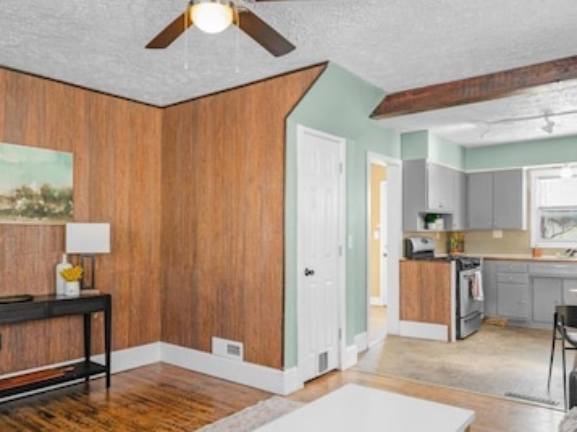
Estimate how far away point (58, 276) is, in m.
3.971
